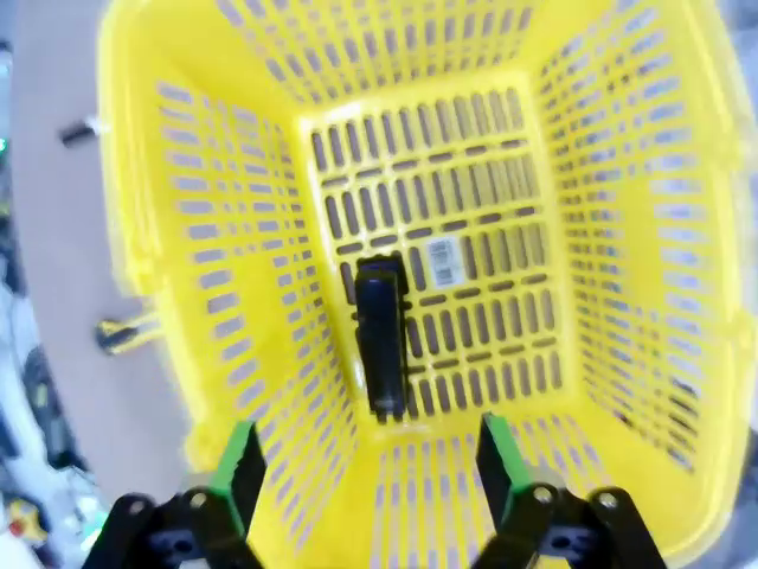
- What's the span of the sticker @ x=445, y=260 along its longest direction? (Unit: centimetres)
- ~3.3 cm
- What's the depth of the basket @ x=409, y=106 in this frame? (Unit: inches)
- ~10.6 in
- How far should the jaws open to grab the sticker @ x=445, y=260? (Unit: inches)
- ~0.9 in
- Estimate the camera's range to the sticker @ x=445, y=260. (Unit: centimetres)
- ~28.7 cm
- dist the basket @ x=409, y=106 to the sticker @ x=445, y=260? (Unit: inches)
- ~4.2 in
